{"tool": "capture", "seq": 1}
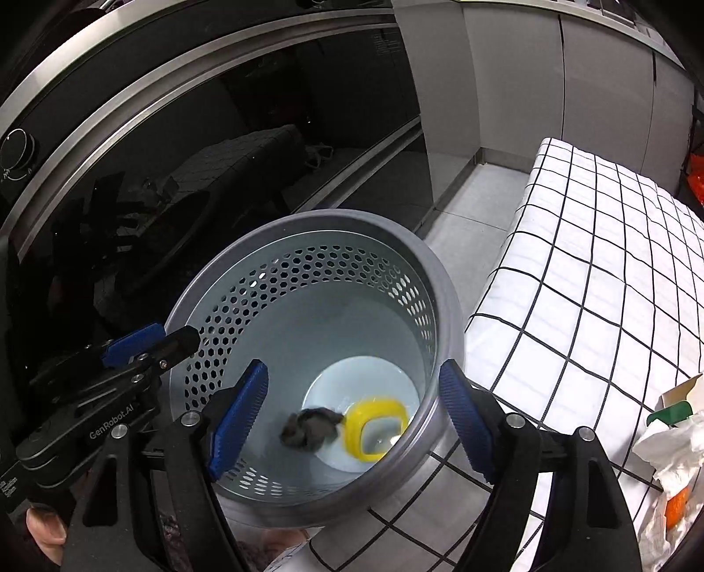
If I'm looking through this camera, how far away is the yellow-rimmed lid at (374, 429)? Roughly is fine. About 340 millimeters from the camera.
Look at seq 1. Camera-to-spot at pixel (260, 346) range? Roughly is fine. 327 millimeters or so.
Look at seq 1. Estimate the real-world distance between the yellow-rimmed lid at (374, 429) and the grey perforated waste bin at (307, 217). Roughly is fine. roughly 282 millimeters
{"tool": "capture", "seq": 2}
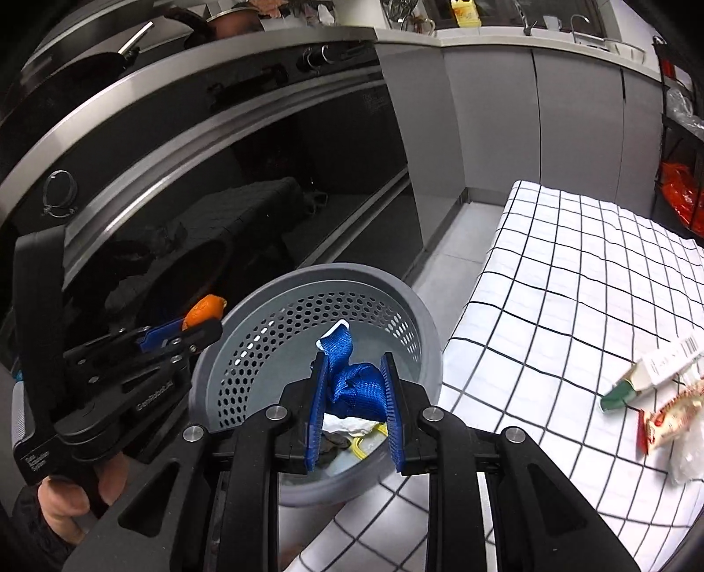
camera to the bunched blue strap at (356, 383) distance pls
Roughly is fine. Looks like 109 millimeters.
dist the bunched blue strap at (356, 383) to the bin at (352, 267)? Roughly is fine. About 217 millimeters, straight-line.
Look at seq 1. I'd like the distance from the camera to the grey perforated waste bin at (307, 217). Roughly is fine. That's 255 millimeters.
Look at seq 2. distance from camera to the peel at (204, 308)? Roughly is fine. The depth is 185 millimeters.
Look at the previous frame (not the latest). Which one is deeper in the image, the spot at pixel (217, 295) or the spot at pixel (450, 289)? The spot at pixel (217, 295) is farther.
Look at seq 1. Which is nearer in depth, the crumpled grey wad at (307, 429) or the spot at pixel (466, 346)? The spot at pixel (466, 346) is the nearer one.
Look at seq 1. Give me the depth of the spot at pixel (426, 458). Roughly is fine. Around 126 millimeters.
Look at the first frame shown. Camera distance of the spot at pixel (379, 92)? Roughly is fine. I'd estimate 414 millimeters.
